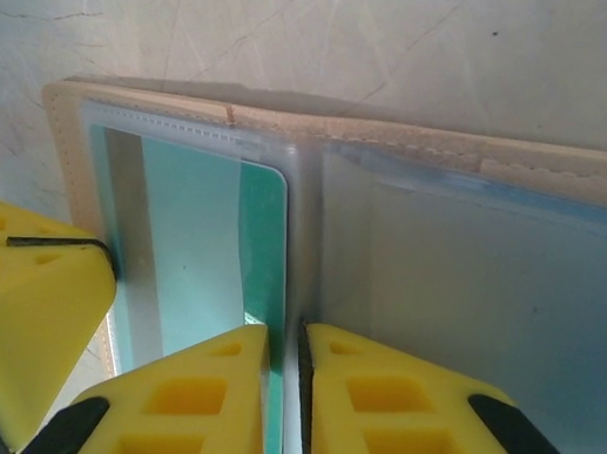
### Sideways distance, fingertips to the teal credit card?
Estimate: 19 mm left.

### Compute the distance along the gripper's forward axis from the finger tips to the teal credit card.
Estimated 17 mm.

### For the gripper to line up with the teal credit card, what vertical move in the end effector's frame is needed?
Roughly 20 mm up.

